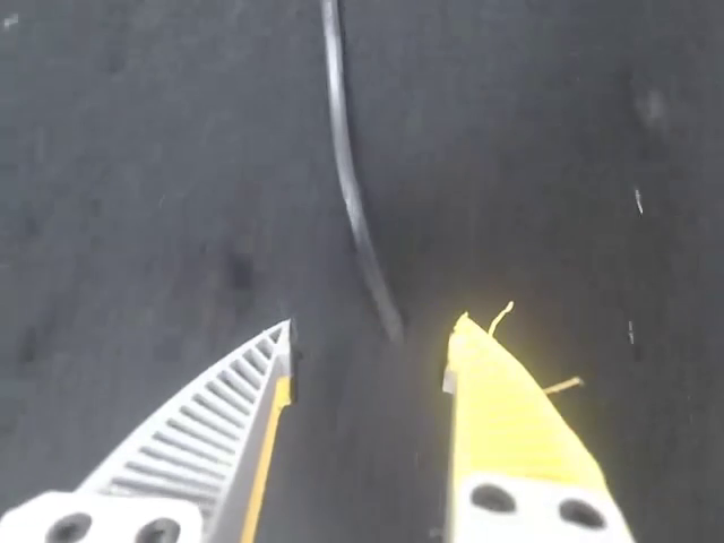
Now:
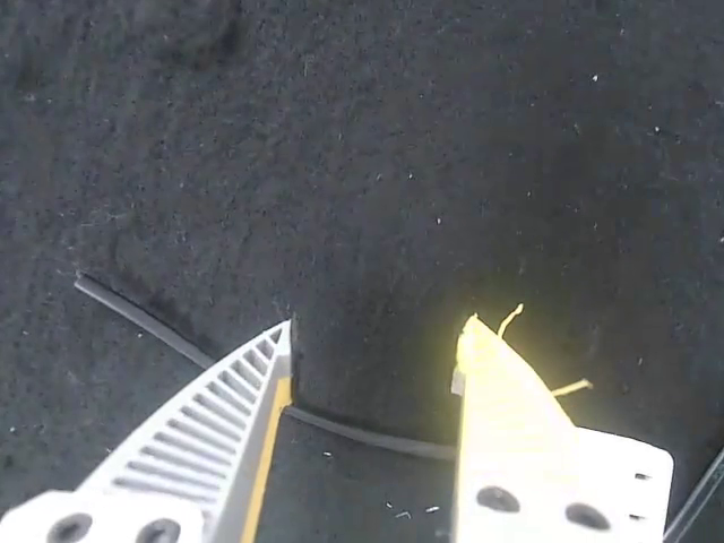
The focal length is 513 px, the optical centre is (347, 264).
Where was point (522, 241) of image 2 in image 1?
hidden
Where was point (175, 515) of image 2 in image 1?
on the gripper
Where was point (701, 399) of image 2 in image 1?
out of view
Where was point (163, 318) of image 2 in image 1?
out of view
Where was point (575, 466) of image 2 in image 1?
on the gripper
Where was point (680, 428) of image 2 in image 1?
out of view
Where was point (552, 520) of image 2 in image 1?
on the gripper
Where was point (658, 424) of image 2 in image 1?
out of view
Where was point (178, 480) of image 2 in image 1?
on the gripper
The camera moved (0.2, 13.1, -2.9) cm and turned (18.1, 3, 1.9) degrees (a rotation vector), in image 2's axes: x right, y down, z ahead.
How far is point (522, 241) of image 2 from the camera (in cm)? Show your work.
Same point in image 1: hidden, so can't triangulate
Depth by eye ≈ 17.3 cm
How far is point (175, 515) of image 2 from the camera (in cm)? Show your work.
Same point in image 1: it moves with the camera, so can't triangulate
Depth by eye ≈ 7.0 cm
